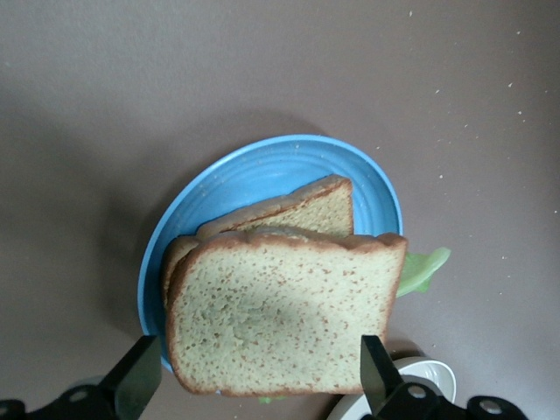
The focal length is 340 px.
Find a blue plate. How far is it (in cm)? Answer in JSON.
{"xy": [269, 168], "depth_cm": 22.2}
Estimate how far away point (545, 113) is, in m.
0.345
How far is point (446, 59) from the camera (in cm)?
26.5
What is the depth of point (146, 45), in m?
0.176
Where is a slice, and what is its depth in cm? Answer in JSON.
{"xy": [273, 305], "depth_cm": 20.4}
